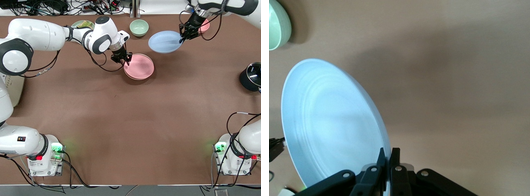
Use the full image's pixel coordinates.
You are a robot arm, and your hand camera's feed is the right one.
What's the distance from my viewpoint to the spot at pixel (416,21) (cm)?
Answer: Approximately 32.7 centimeters.
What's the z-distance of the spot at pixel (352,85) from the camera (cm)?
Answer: About 13.9 centimeters.
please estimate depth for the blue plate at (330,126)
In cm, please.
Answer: 21.2 centimeters, roughly.
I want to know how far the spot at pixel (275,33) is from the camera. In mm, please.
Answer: Close to 440 millimeters.
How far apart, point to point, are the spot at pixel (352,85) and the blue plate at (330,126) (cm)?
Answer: Estimated: 10.2 centimeters.
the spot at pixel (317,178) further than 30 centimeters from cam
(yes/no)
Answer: No.
